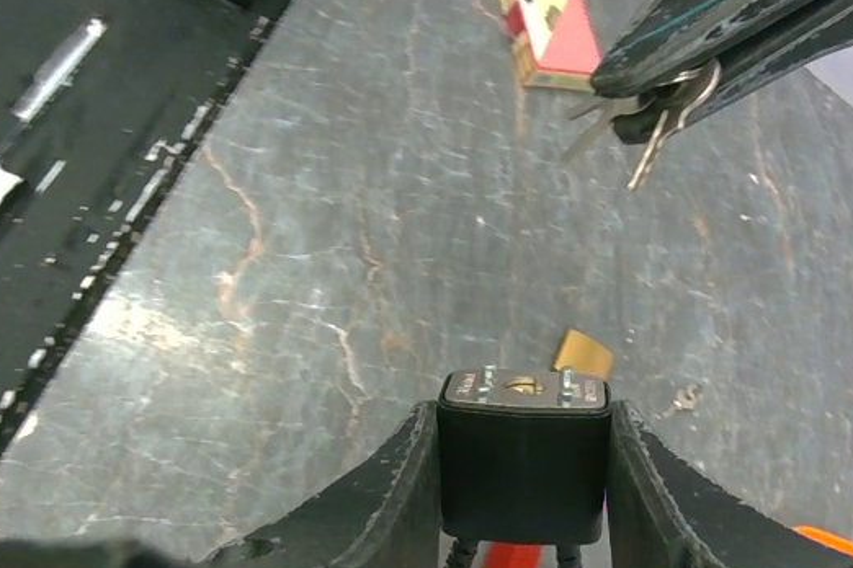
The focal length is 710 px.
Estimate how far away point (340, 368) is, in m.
0.381
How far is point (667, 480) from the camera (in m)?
0.097
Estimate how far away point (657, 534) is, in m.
0.081
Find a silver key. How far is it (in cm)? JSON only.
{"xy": [693, 92], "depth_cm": 14.5}
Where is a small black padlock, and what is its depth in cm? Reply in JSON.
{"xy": [520, 418], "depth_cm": 13.1}
